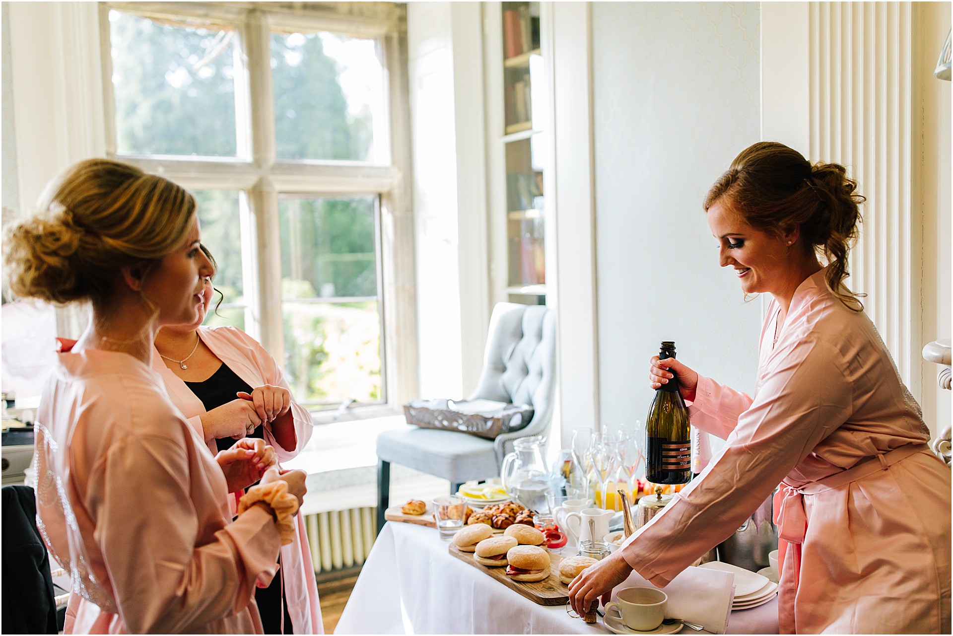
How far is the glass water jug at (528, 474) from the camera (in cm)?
219.1
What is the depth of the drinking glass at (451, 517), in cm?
201.8
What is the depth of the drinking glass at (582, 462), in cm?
218.6
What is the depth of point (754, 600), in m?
1.525
